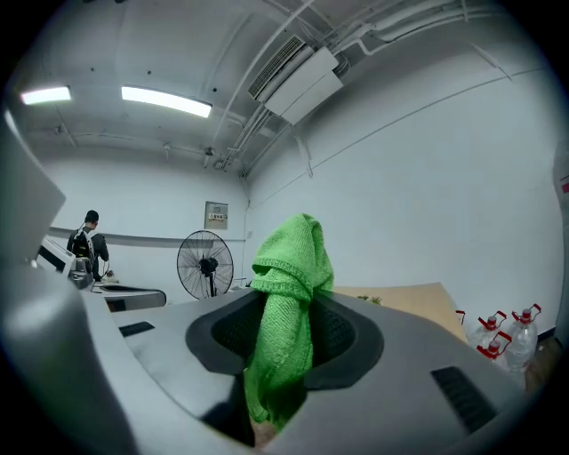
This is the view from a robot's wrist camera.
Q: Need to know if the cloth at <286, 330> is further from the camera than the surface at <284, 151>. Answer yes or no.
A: no
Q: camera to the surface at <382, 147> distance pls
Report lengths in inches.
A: Close to 38.0 inches.
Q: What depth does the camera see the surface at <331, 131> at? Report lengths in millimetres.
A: It's roughly 1408 millimetres from the lens.
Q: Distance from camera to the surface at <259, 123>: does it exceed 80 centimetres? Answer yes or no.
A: yes
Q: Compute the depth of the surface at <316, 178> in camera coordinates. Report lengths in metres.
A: 1.561 metres, roughly.
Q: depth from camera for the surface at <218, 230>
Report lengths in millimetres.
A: Close to 2542 millimetres.
